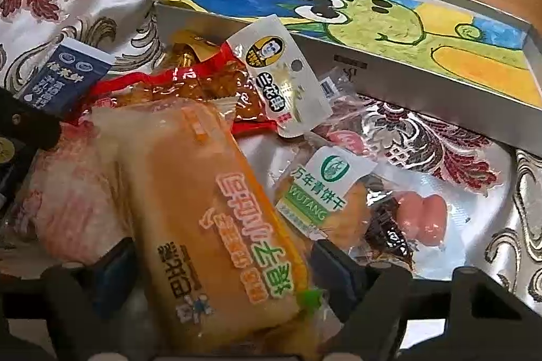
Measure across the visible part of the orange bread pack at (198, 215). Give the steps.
Actual span ≈ 4.3 cm
Opposite edges: (135, 237), (264, 194)
Span in the image = √((264 - 135)² + (237 - 194)²) = 136 px
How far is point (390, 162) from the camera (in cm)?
22.9
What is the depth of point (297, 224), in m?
0.184
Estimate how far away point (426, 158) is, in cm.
22.9
